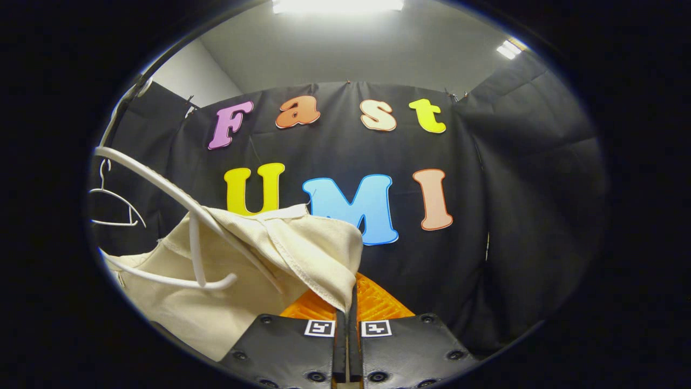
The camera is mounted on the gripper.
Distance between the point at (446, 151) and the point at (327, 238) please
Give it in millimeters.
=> 922
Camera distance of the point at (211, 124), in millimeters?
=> 720
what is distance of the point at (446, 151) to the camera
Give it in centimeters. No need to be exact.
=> 79
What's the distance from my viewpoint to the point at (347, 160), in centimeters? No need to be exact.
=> 74
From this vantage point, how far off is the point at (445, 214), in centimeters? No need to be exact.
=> 73
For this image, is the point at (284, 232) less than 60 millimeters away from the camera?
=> no
